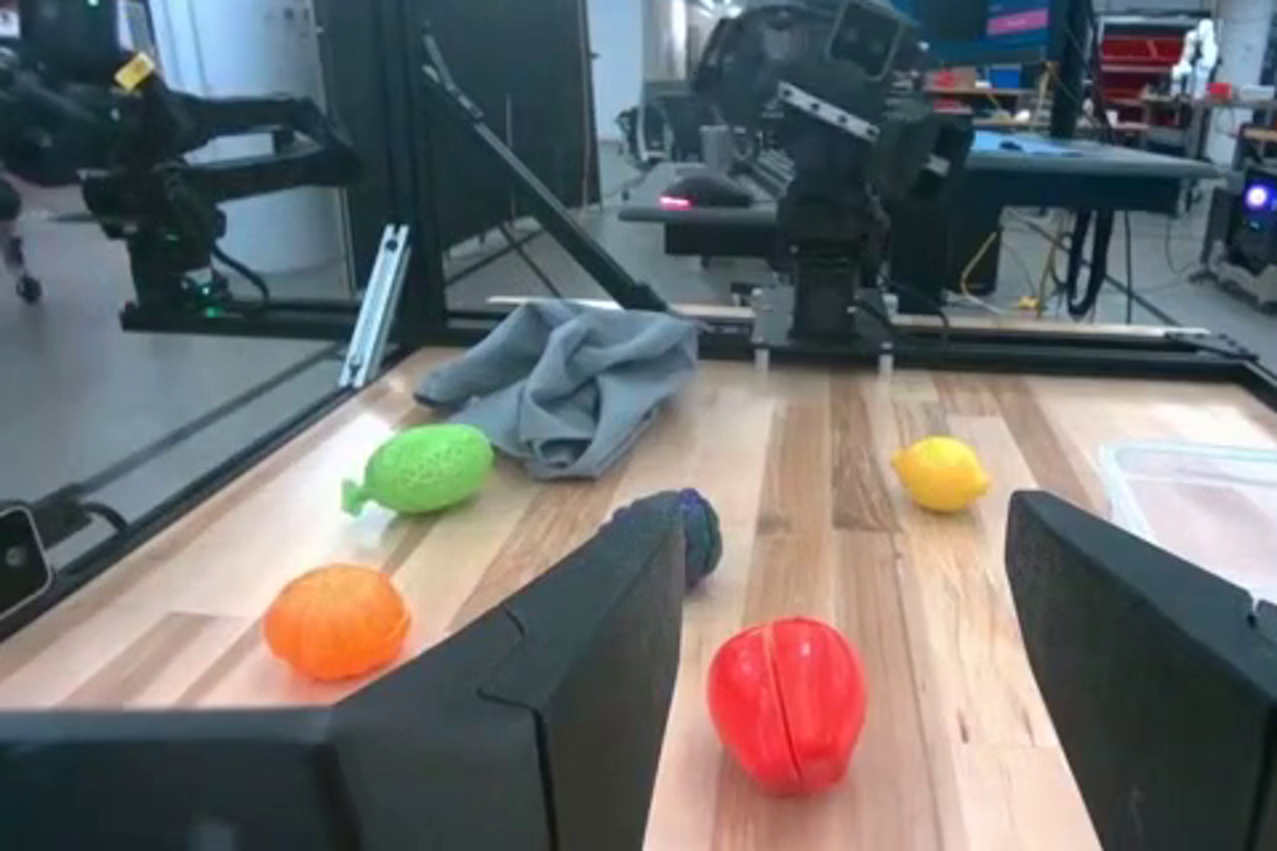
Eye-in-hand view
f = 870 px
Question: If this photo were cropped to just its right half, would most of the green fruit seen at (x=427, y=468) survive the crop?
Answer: No.

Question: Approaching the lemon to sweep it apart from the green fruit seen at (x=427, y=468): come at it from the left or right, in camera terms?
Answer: Left.

